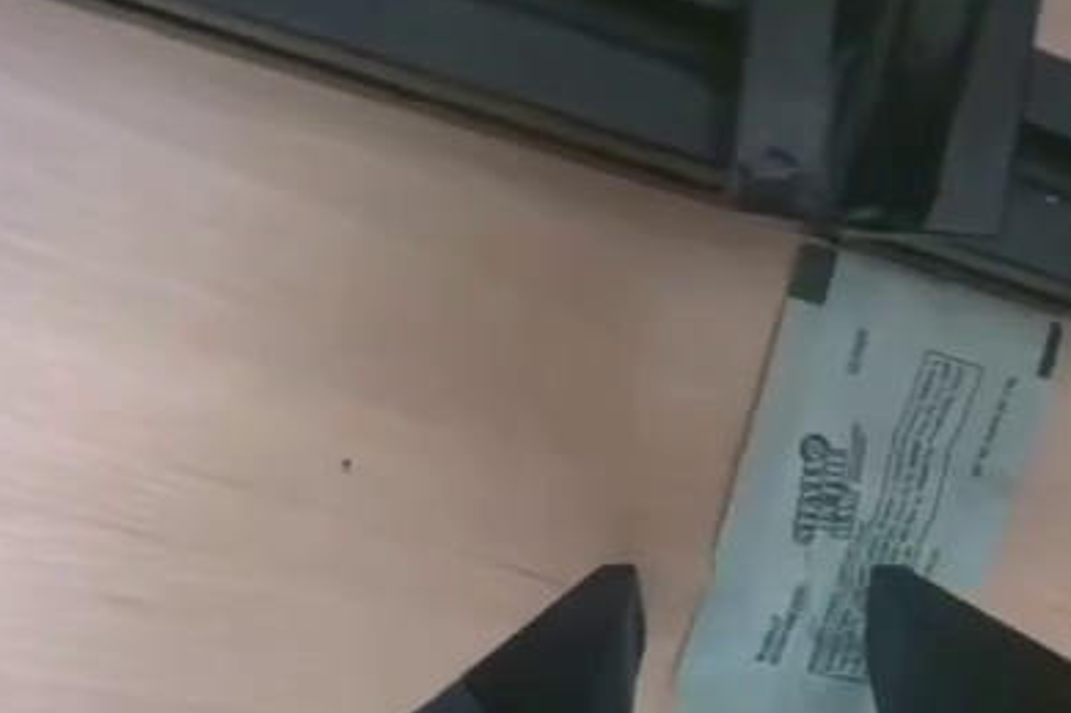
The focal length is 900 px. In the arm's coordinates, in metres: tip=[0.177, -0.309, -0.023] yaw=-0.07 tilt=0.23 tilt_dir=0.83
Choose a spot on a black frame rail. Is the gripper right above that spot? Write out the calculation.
Black frame rail: pixel (403, 94)
Spot straight below the gripper: (734, 616)
Gap right in the picture ≈ -0.035 m
Gap up in the picture ≈ 0.056 m
Picture right, in the arm's axes = (cos(yaw), sin(yaw)) = (cos(-0.07), sin(-0.07)) = (0.998, -0.070)
Picture up, in the arm's axes = (-sin(yaw), cos(yaw)) = (0.070, 0.998)
Move = gap right × picture right + gap up × picture up = -0.035 × (0.998, -0.070) + 0.056 × (0.070, 0.998) = (-0.031, 0.058) m
Goal = tip + move = (0.177, -0.309) + (-0.031, 0.058) = (0.146, -0.251) m
Length of the move = √((-0.031)² + 0.058²) = 0.066 m
Lined up (within 0.02 m)? 0.066 ≥ 0.02, so no
